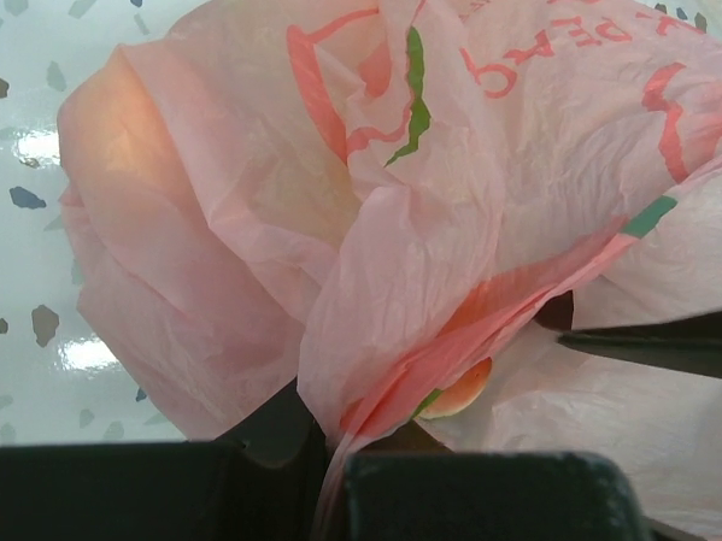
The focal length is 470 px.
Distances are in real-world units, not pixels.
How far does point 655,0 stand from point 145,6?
1.125 feet

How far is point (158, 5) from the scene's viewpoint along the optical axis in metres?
0.239

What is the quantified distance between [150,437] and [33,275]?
10.4cm

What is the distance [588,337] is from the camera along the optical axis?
176 millimetres

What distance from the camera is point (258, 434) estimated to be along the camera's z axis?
0.074 meters

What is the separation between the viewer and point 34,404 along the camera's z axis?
0.239m

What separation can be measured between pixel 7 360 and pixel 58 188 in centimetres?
8.9

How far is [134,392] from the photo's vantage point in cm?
25.3

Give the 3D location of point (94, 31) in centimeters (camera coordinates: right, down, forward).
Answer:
(-13.2, -11.8, 23.2)

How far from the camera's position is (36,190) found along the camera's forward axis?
0.230 metres

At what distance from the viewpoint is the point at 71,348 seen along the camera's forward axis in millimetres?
242

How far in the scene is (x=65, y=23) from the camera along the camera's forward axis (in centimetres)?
22.8

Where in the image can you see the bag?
(276, 193)

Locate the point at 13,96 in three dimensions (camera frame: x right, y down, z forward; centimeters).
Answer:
(-16.6, -8.3, 22.4)
